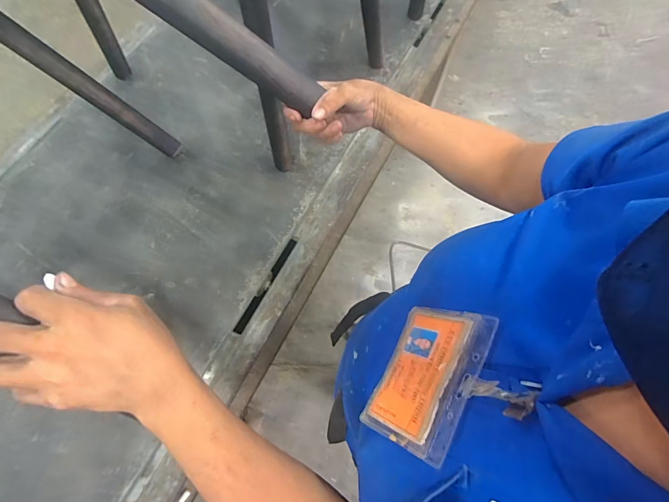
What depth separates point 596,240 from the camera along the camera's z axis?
23.2cm

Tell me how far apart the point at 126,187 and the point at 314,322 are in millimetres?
816

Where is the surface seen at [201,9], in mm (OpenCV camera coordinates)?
(-123, -222, 331)

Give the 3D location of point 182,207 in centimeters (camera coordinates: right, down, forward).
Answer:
(-31.4, -9.0, 74.1)

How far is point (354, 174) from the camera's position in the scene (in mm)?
778

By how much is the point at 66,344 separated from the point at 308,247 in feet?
1.642

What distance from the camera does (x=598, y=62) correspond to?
6.176 feet

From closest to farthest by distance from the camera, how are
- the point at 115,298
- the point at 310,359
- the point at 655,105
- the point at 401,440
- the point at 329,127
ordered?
the point at 401,440 → the point at 115,298 → the point at 329,127 → the point at 310,359 → the point at 655,105

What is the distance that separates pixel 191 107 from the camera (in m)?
0.848

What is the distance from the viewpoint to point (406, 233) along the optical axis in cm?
151.5

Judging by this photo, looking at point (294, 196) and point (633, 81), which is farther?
point (633, 81)

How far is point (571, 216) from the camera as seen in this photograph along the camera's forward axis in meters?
0.252

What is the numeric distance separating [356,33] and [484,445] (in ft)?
3.158

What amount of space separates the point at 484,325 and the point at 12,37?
2.527 ft

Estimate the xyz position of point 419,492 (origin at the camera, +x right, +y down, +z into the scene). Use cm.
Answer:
(4.9, 13.9, 20.8)

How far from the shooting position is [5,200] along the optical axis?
734 mm

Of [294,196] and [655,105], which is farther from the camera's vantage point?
[655,105]

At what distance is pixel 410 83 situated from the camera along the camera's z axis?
86.7 centimetres

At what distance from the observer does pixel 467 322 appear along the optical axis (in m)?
0.257

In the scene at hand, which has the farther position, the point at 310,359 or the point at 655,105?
the point at 655,105

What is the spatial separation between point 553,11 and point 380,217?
64.62 inches

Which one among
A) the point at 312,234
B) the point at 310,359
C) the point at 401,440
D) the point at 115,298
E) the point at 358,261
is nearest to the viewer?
the point at 401,440

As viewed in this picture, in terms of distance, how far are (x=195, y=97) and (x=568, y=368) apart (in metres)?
0.914
